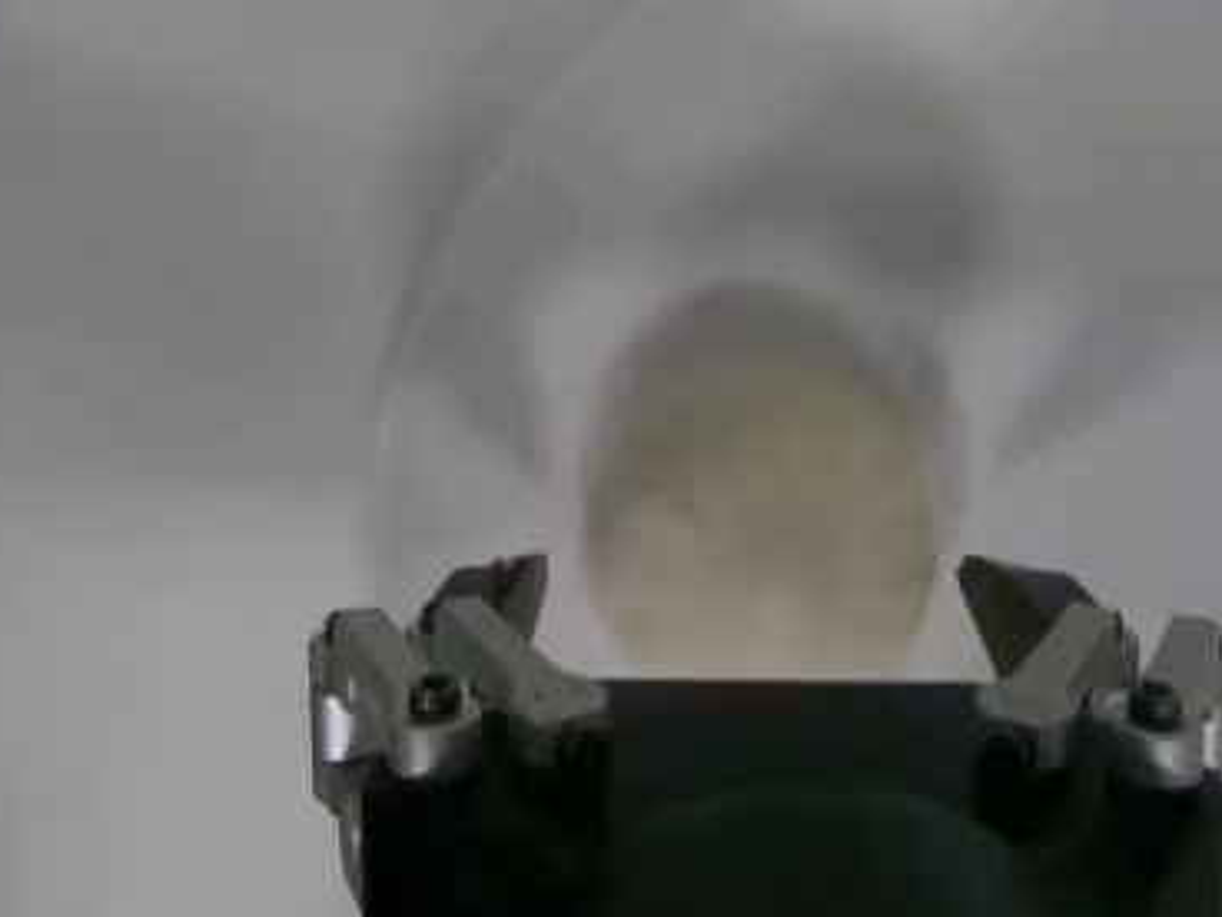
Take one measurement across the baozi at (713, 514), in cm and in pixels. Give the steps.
Actual span ≈ 8.1 cm
Opposite edges: (589, 514), (931, 514)
Span in pixels = 931 - 589 = 342 px
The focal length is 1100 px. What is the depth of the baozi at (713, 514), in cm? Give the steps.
Distance from the camera = focal length * actual span / span in pixels = 1100 * 8.1 / 342 = 26.1 cm
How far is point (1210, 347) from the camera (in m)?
0.262
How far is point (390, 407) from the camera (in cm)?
24.0
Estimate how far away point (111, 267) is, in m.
0.258
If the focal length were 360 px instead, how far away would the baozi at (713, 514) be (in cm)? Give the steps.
Distance from the camera = focal length * actual span / span in pixels = 360 * 8.1 / 342 = 8.5 cm
